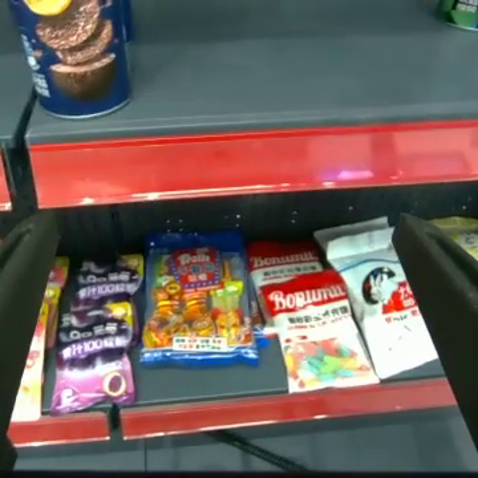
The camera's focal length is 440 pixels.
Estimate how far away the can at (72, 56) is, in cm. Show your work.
Physical span: about 6.0 cm
Edge pixels: (29, 61), (125, 51)
Span in pixels = sqrt((125 - 29)^2 + (61 - 51)^2) = 97 px
Depth = focal length * physical span / span in pixels = 440 * 6.0 / 97 = 27.2 cm
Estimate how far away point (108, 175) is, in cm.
27.7
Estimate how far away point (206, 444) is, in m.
0.907
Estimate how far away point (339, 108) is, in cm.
28.8
